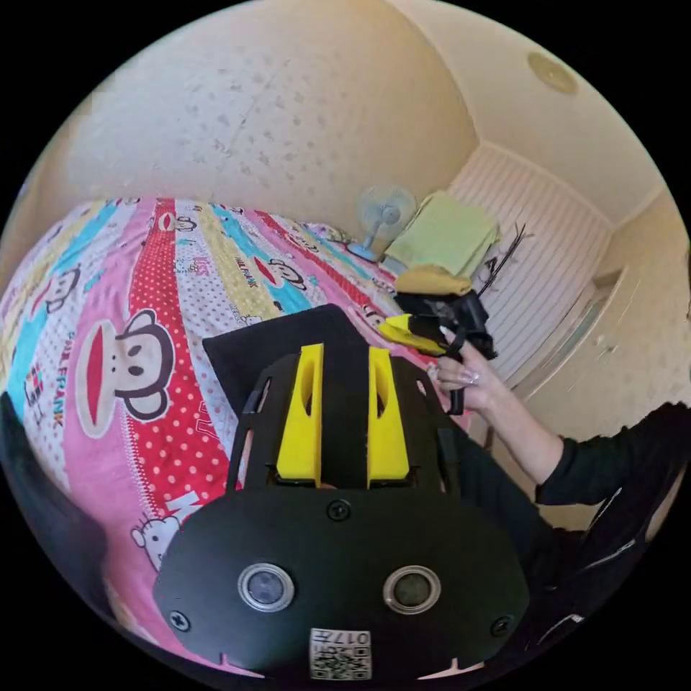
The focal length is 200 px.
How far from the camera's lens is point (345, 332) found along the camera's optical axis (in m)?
0.348

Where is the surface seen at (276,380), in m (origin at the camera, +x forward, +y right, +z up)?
(0.095, -0.034, -0.013)

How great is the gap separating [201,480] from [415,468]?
0.752 ft

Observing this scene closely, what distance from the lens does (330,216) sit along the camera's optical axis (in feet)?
4.278

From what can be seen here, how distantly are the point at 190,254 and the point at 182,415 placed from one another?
47.3cm

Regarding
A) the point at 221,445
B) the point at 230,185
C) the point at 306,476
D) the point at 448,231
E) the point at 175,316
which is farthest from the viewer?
the point at 448,231

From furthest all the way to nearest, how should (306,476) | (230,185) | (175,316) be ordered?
(230,185) → (175,316) → (306,476)

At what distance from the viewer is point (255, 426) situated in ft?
0.244

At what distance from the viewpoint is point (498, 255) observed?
1557 mm

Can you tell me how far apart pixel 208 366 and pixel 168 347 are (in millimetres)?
76

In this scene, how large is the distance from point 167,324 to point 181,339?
45 mm

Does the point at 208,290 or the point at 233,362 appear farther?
the point at 208,290

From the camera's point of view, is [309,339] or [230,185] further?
[230,185]

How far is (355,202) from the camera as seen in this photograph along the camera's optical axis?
4.300ft

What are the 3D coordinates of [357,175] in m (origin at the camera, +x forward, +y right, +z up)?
(1.134, 0.069, 1.274)

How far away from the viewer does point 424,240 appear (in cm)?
169.5

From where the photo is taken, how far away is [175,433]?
17.9 centimetres

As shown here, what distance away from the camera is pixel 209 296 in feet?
1.187

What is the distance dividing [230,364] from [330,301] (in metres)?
0.429

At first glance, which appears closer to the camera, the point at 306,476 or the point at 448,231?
the point at 306,476

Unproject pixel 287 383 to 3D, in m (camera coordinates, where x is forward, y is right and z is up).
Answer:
(0.093, -0.028, -0.014)

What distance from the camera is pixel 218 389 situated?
25.0cm

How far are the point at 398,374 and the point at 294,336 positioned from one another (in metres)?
0.223
